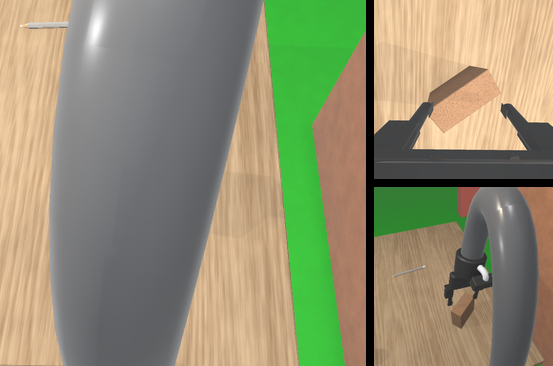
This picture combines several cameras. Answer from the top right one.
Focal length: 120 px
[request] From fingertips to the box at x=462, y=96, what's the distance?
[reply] about 1.2cm
